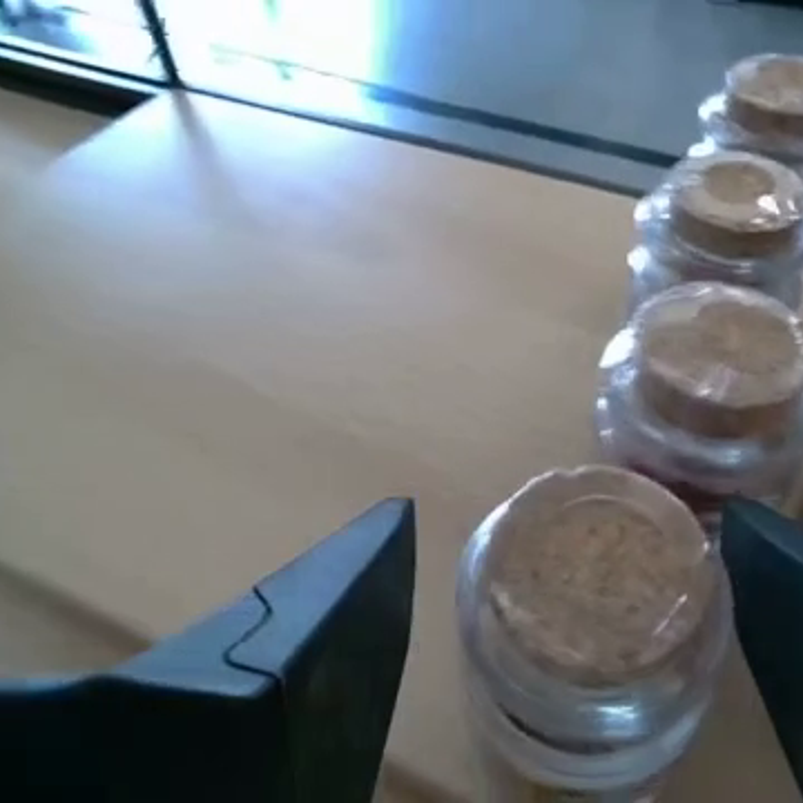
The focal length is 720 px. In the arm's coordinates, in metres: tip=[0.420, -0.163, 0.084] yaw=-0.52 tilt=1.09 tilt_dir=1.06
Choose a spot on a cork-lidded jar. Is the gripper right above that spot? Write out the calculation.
Cork-lidded jar: at (596, 585)
Where the gripper would land: (573, 525)
Offset right in the picture ≈ 0.003 m
Offset up in the picture ≈ -0.015 m
Picture right, in the arm's axes = (cos(yaw), sin(yaw)) = (cos(-0.52), sin(-0.52)) = (0.868, -0.497)
Picture up, in the arm's axes = (-sin(yaw), cos(yaw)) = (0.497, 0.868)
Move = offset right * picture right + offset up * picture up = 0.003 * (0.868, -0.497) + (-0.015) * (0.497, 0.868) = (-0.005, -0.015) m
Target = tip + move = (0.420, -0.163) + (-0.005, -0.015) = (0.415, -0.178) m
Distance to move = sqrt((-0.005)^2 + (-0.015)^2) = 0.016 m
Lined up (within 0.02 m)? 0.016 < 0.02, so yes
